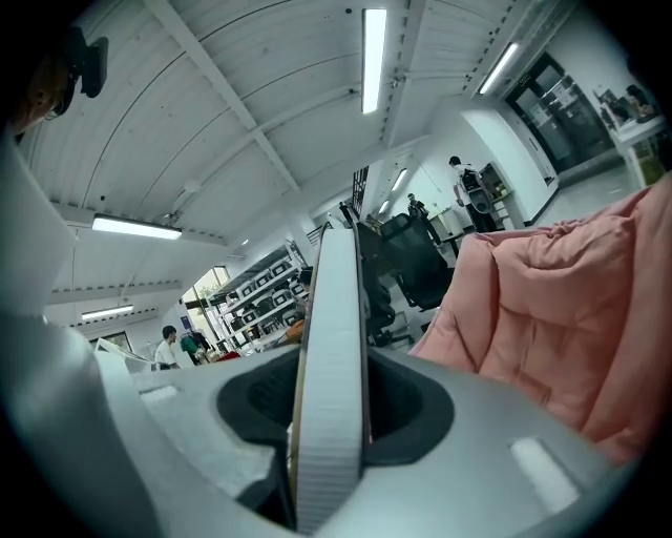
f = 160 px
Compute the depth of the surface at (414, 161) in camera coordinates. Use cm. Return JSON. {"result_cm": 364.4}
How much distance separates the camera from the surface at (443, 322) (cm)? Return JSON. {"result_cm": 45.7}
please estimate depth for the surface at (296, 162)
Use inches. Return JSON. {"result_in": 91.0}
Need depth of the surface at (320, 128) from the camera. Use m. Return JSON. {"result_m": 1.873}
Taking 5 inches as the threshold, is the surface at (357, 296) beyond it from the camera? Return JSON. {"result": false}
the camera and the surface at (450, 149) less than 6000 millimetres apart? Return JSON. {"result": true}
